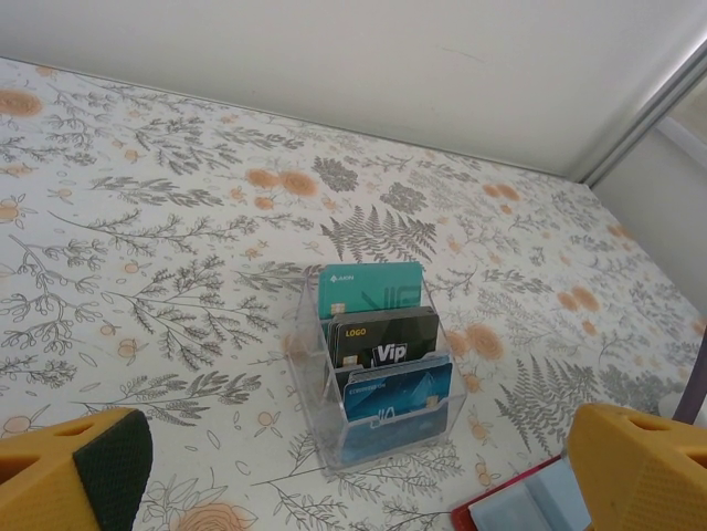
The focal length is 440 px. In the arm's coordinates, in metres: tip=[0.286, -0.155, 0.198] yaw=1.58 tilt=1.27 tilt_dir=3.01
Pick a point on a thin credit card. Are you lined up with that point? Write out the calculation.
Thin credit card: at (351, 288)
Where the gripper would land, going straight down: below the image
Error right in the image ≈ 0.051 m
Error up in the image ≈ 0.169 m
Image right, in the arm's axes = (cos(yaw), sin(yaw)) = (cos(1.58), sin(1.58)) = (-0.009, 1.000)
Image up, in the arm's axes = (-sin(yaw), cos(yaw)) = (-1.000, -0.009)
Move = error right · image right + error up · image up = 0.051 · (-0.009, 1.000) + 0.169 · (-1.000, -0.009) = (-0.169, 0.049) m
Target = tip + move = (0.286, -0.155) + (-0.169, 0.049) = (0.117, -0.106) m
Distance to move = √((-0.169)² + 0.049²) = 0.176 m
Lined up (within 0.02 m)? 0.176 ≥ 0.02, so no
